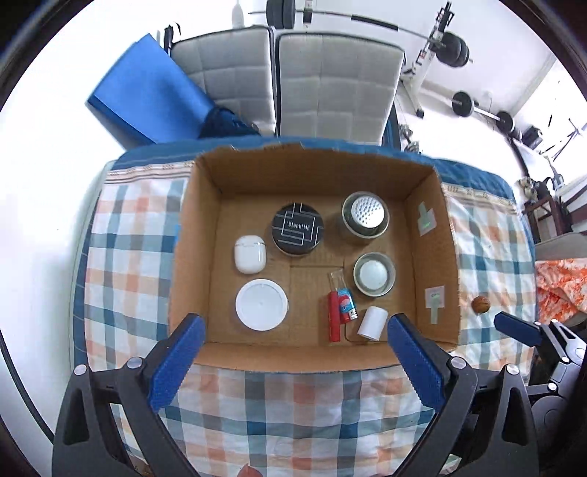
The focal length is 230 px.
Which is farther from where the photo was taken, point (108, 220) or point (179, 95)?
point (179, 95)

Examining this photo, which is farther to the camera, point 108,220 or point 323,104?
point 323,104

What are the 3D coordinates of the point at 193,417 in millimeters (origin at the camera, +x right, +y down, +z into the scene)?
(-160, 268, 258)

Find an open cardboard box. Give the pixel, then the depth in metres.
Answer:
(294,352), 0.261 metres

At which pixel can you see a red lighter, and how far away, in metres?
(333, 319), 0.295 metres

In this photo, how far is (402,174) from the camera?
290 millimetres

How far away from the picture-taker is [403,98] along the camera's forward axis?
1.47 metres

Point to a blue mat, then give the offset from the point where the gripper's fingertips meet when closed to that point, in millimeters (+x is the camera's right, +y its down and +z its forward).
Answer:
(147, 95), offset (-420, -472, 296)

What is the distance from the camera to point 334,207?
0.35 metres

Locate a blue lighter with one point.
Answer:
(347,306)

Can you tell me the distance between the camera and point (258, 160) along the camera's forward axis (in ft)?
0.91

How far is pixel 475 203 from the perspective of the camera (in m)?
0.36

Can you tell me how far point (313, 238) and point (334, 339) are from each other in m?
0.14

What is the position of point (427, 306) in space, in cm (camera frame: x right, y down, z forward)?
(19.4, 8.3, 28.1)

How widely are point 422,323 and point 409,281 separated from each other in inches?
2.79

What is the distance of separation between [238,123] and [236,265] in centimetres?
66.3

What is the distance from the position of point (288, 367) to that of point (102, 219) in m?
0.45

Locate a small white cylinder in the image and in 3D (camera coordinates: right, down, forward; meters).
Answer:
(372, 322), at (0.105, 0.098, 0.277)

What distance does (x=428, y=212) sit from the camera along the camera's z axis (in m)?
0.29

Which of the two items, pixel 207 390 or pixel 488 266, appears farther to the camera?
pixel 488 266

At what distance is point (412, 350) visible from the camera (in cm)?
8.2

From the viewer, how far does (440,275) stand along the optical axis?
0.26 m

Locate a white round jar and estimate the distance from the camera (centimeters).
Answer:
(261, 305), 27.3 centimeters
